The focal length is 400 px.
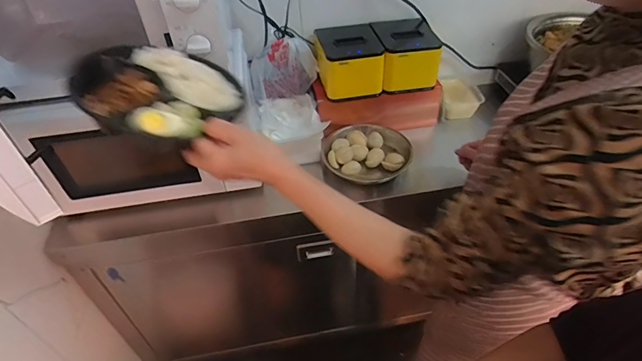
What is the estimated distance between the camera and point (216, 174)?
482 mm

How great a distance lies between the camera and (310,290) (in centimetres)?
144.6

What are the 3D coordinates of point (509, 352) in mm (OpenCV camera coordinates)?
(177, 161, 372)

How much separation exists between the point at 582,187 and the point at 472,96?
0.940 m

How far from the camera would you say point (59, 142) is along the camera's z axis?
79.0cm

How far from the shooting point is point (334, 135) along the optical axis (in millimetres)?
1008

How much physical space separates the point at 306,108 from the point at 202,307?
806 mm

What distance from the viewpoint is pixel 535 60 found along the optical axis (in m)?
1.078

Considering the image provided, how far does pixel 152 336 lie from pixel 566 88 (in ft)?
4.573

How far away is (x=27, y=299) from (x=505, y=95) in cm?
127.5

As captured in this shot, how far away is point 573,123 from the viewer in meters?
0.335

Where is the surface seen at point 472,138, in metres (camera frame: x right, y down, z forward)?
(0.425, -0.118, 1.117)

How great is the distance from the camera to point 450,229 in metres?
0.398

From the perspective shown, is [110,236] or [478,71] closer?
[110,236]

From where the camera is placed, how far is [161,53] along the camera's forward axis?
0.557 metres

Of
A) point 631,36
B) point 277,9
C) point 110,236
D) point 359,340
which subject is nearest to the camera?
point 631,36

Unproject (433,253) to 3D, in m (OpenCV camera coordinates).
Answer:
(0.119, 0.077, 0.419)

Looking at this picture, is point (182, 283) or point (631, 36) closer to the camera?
point (631, 36)

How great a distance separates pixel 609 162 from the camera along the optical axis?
31.3cm

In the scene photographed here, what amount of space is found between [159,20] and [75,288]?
0.673 metres

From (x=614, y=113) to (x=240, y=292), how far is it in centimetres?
131.3

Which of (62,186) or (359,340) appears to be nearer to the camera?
(62,186)

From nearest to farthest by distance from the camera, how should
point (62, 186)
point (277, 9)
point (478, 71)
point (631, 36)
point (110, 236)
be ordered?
1. point (631, 36)
2. point (62, 186)
3. point (110, 236)
4. point (277, 9)
5. point (478, 71)
